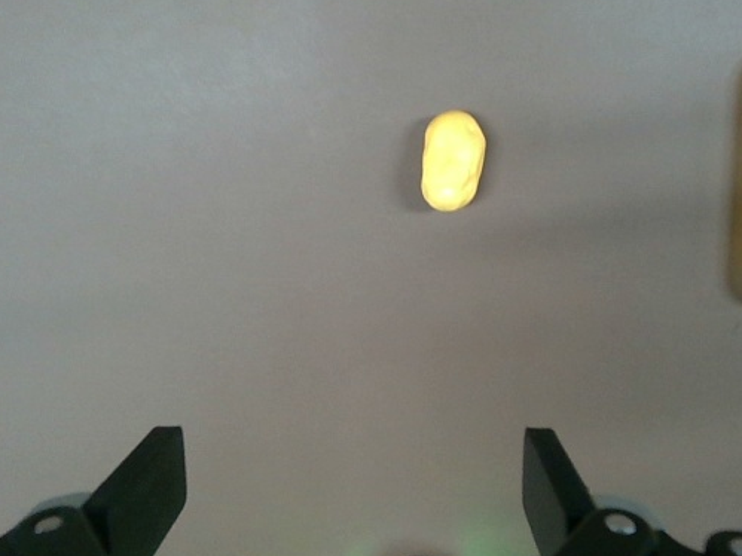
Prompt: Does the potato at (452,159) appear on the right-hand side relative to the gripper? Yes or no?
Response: yes

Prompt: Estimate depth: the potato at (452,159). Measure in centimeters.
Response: 51.8 cm

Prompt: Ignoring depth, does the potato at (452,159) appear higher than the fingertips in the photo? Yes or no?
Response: yes

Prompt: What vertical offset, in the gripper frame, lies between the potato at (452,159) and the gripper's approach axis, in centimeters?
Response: up: 11.0 cm

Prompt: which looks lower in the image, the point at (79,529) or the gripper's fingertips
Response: the point at (79,529)

